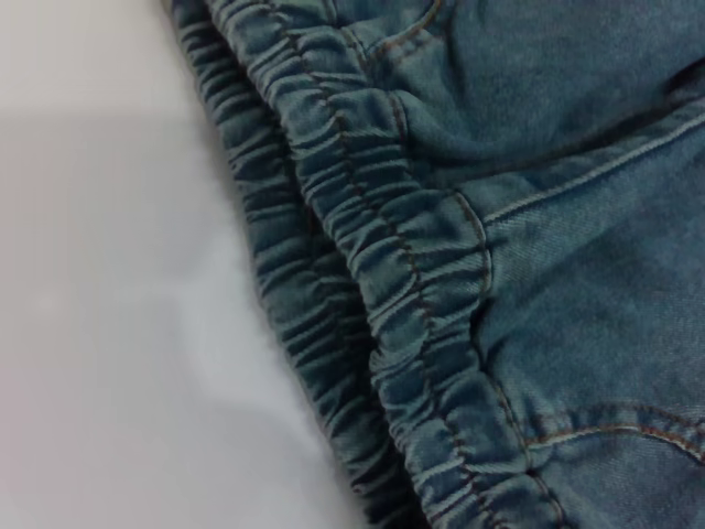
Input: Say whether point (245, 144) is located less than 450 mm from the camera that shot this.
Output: Yes
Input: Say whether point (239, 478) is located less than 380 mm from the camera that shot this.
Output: Yes
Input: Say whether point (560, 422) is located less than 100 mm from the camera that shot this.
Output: No
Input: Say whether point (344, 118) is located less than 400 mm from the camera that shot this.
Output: Yes
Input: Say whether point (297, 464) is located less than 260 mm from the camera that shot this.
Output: Yes
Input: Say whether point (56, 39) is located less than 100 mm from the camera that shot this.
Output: No
